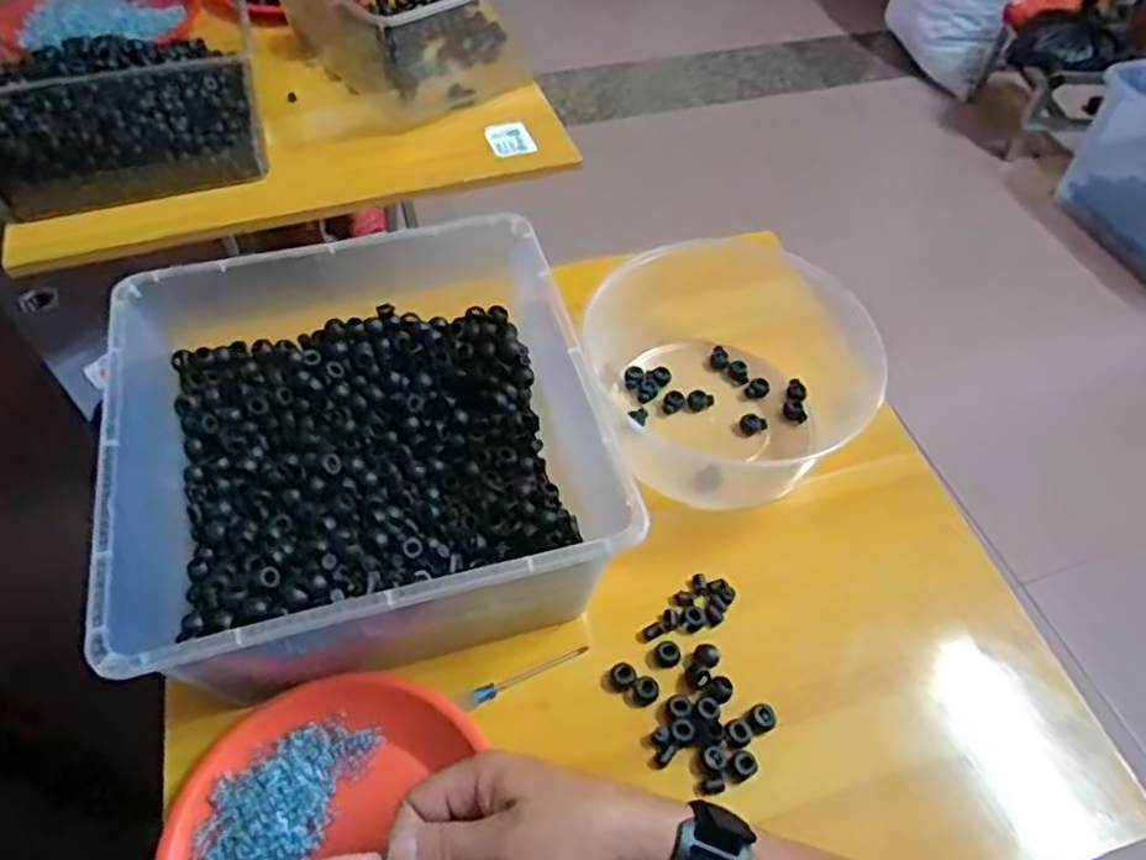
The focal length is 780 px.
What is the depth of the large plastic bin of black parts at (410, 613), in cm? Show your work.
Edge pixels: (93, 517), (649, 517)
True size ≈ 40.0 cm
Size in pixels = 649 - 93 = 556 px
Depth = focal length * true size / size in pixels = 780 * 40.0 / 556 = 56.1 cm
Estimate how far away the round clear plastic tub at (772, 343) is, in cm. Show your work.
Edge pixels: (586, 360), (887, 360)
True size ≈ 26.1 cm
Size in pixels = 887 - 586 = 301 px
Depth = focal length * true size / size in pixels = 780 * 26.1 / 301 = 67.6 cm
